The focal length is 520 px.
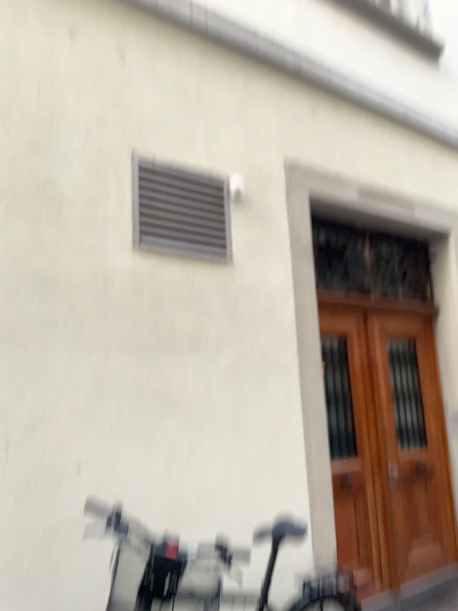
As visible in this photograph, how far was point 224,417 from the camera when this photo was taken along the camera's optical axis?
264cm

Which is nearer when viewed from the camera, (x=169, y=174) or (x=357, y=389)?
(x=169, y=174)

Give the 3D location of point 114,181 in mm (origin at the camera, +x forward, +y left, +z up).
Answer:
(2518, 563, 596)

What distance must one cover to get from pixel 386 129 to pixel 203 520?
3172 millimetres

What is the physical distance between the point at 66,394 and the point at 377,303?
2569 millimetres

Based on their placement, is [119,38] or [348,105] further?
[348,105]

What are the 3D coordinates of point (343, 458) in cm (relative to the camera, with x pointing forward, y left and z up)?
(354, -78, -106)

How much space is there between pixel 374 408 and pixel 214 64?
257 centimetres

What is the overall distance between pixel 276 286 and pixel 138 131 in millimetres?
1140

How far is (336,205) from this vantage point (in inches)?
141

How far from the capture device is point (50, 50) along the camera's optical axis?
8.00 feet

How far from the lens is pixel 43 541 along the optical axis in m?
2.03

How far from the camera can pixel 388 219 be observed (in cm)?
399

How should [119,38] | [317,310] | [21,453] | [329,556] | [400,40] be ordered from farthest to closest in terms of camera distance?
[400,40]
[317,310]
[329,556]
[119,38]
[21,453]

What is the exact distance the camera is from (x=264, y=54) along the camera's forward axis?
3.27 m

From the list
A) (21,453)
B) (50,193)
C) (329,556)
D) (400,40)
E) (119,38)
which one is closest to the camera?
(21,453)

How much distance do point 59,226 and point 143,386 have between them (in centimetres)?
82

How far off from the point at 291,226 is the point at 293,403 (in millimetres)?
1060

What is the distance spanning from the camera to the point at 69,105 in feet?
8.01

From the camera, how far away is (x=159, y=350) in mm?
2494

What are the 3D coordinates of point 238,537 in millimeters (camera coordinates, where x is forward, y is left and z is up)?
(2576, -43, -1162)

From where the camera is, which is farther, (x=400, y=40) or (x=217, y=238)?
(x=400, y=40)

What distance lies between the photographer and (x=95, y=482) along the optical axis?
2.19 m
